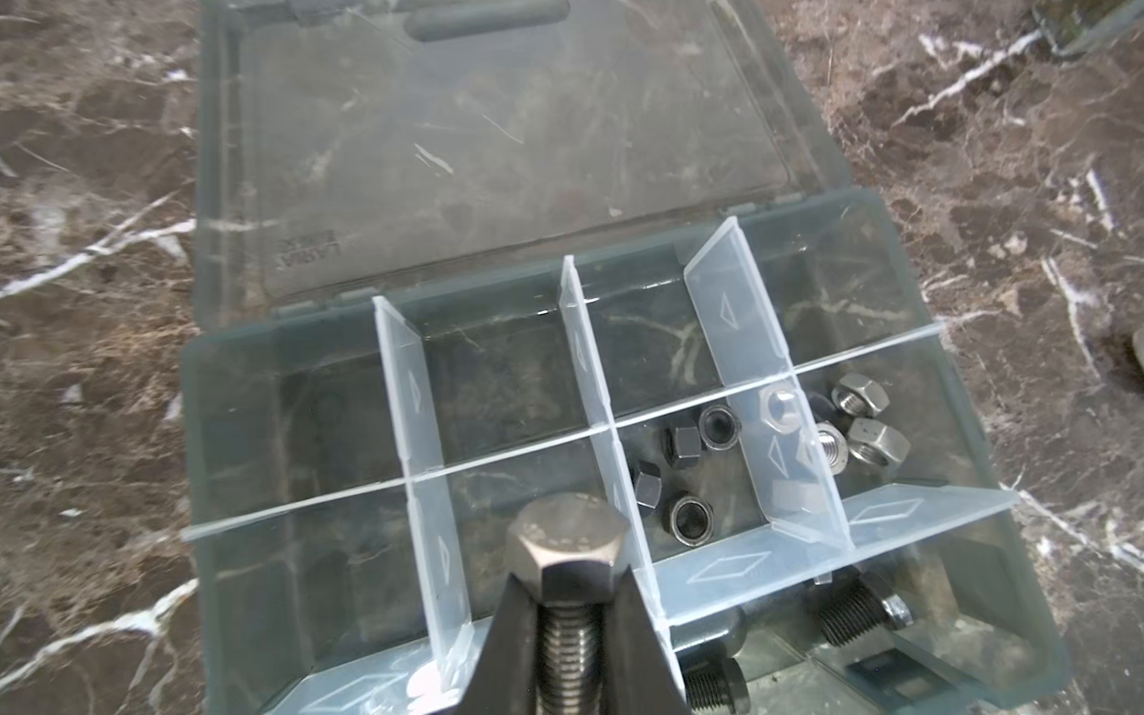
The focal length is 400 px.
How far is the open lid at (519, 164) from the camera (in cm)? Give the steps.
True size ≈ 36.4 cm
Edges: (200, 164), (846, 164)
Size in pixels = 846 - 200 = 646 px
Depth = focal length × true size / size in pixels = 400 × 36.4 / 646 = 22.5 cm
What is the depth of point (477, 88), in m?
0.232
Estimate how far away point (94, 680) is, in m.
0.167
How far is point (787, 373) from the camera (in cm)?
15.2
